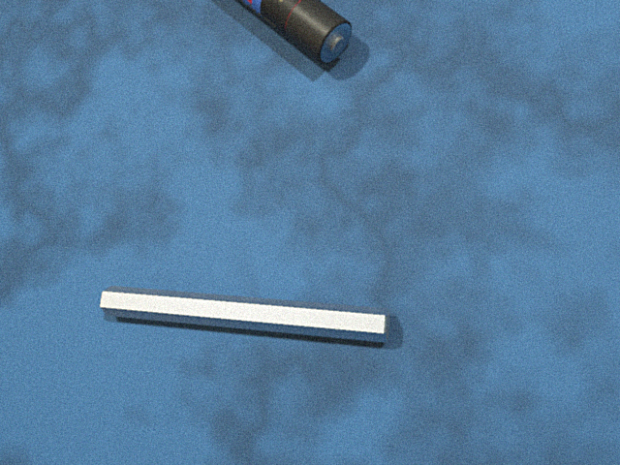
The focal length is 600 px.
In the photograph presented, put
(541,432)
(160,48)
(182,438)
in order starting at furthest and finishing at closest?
(160,48)
(182,438)
(541,432)

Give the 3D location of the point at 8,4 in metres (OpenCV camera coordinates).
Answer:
(-0.112, -0.084, 0.220)

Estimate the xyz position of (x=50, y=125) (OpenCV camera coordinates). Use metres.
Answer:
(-0.089, -0.037, 0.204)

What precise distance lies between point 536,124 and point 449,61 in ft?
0.103

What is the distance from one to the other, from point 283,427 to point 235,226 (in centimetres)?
6.0

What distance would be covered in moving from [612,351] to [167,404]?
0.397 feet

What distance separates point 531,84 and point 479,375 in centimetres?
8.2

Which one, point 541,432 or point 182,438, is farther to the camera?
point 182,438

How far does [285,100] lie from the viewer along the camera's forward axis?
18.5 centimetres

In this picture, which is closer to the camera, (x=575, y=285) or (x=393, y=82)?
(x=575, y=285)

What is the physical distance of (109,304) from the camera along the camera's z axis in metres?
0.175

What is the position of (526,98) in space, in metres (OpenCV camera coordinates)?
(0.061, -0.038, 0.167)

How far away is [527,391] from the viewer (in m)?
0.151

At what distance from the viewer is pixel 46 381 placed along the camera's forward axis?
7.24 inches

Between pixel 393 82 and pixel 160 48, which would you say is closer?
pixel 393 82

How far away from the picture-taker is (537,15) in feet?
0.561

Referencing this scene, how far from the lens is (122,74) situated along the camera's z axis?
201 millimetres

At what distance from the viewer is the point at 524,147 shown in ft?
0.538

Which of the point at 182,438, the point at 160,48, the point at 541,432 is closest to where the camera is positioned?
the point at 541,432

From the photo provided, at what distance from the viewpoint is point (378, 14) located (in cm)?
18.3

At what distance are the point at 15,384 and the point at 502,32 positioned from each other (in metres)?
0.182

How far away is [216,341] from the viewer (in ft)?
0.569

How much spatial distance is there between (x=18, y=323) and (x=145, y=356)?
4.7 centimetres
